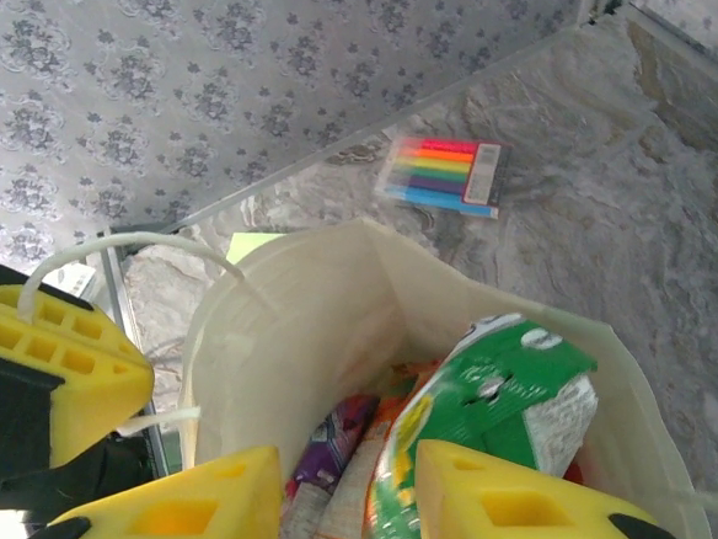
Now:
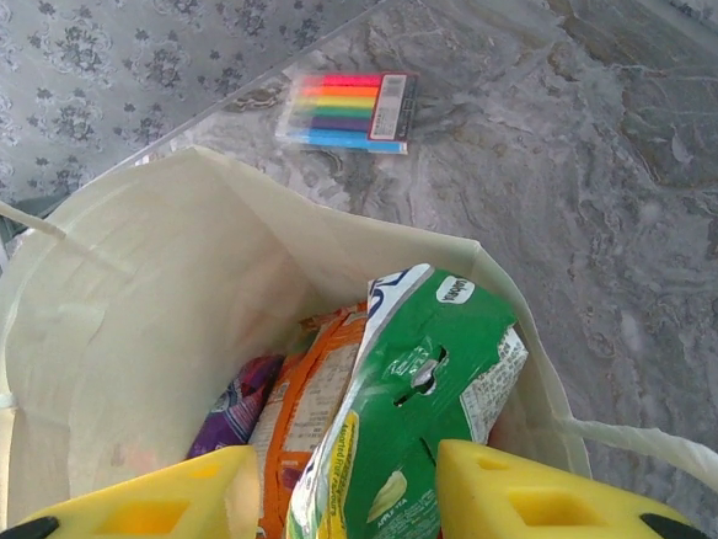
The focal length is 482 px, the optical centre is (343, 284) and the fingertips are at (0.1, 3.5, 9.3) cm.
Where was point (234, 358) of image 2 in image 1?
[335, 393]
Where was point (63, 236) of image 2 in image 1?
[242, 279]
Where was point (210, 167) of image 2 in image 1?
[366, 233]
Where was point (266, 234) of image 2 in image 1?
[387, 288]
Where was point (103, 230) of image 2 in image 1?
[270, 276]
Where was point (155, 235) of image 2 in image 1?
[305, 283]
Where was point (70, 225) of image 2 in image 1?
[248, 271]
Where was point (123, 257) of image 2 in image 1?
[277, 299]
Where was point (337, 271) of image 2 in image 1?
[440, 325]
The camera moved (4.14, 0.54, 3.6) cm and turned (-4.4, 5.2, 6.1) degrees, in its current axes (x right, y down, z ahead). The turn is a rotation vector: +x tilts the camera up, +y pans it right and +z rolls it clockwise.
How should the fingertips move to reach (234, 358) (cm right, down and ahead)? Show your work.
Same point in image 1: (335, 393)
Lens distortion: small
Corrected for the turn = (335, 393) rotated by (4.4, -5.2, -6.1) degrees = (301, 358)
Shift in x = 301 − 234 = 67 px
Pixels from centre = 301 − 343 = -42 px
Depth = (focal length × move right − pixels from centre × move ahead) ÷ shift = (482 × 4.14 − (-42) × 3.6) ÷ 67 = (1995.48 − (-151.2)) ÷ 67 = 2146.68 ÷ 67 = 32.0 cm
Right of the camera = (x − centre x) × depth ÷ focal length = (234 − 343) × 32.0 ÷ 482 = -7.2 cm
Down from the camera = (y − centre y) × depth ÷ focal length = (358 − 284) × 32.0 ÷ 482 = 4.9 cm
Offset = (right, down, depth) − fingertips = (-7.2, 4.9, 32.0) − (0.1, 3.5, 9.3) = (-7.3, 1.4, 22.7) cm
Between the fingers? no
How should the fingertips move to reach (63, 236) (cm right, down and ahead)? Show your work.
Same point in image 1: (242, 279)
Lens distortion: small
Corrected for the turn = (242, 279) rotated by (4.4, -5.2, -6.1) degrees = (193, 255)
Shift in x = 193 − 63 = 130 px
Pixels from centre = 193 − 343 = -150 px
Depth = (focal length × move right − pixels from centre × move ahead) ÷ shift = (482 × 4.14 − (-150) × 3.6) ÷ 130 = (1995.48 − (-540)) ÷ 130 = 2535.48 ÷ 130 = 19.5 cm
Right of the camera ≈ -11.5 cm
Down from the camera ≈ -2.0 cm
Offset = (right, down, depth) − fingertips = (-11.5, -2.0, 19.5) − (0.1, 3.5, 9.3) = (-11.6, -5.5, 10.2) cm
Between the fingers? no
